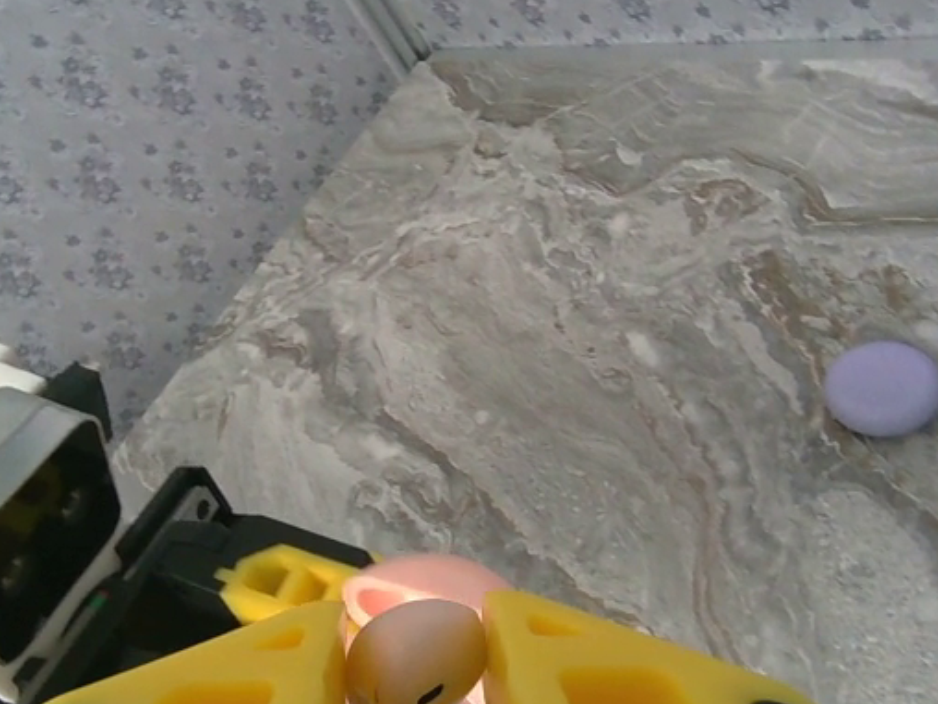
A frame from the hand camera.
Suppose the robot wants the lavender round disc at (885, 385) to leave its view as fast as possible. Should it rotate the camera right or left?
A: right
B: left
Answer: B
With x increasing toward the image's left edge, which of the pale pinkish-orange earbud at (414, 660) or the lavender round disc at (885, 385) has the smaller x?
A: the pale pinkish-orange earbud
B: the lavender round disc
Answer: B
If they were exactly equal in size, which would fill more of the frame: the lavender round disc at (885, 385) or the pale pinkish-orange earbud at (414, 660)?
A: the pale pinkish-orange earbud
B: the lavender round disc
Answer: A
